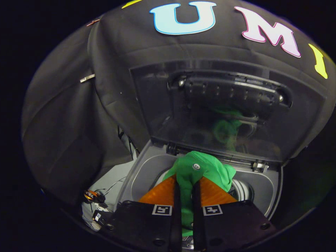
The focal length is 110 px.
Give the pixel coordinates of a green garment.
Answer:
(203, 170)

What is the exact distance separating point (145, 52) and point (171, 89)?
1.515 ft

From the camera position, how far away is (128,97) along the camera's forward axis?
0.72 meters

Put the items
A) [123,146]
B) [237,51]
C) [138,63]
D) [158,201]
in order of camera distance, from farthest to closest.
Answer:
1. [123,146]
2. [138,63]
3. [237,51]
4. [158,201]

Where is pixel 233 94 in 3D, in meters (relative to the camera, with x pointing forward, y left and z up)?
(0.134, -0.088, 0.052)

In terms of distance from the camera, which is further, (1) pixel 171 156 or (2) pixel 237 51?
(2) pixel 237 51

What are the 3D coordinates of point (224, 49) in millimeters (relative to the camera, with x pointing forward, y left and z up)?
(333, -212, 374)

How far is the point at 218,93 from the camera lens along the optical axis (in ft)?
0.48

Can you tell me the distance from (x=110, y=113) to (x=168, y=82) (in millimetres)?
798

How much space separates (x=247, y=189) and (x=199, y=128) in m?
0.22

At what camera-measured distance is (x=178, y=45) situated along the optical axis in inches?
15.35

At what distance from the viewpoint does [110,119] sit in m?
0.91

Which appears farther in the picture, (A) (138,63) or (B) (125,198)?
(A) (138,63)

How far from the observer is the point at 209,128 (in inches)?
8.05

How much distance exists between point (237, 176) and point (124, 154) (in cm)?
125.3

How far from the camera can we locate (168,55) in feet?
1.44

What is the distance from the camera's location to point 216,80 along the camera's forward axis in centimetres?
13.5

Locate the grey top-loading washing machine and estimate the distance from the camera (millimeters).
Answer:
[270,186], 148 millimeters

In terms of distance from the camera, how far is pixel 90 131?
2.617 feet
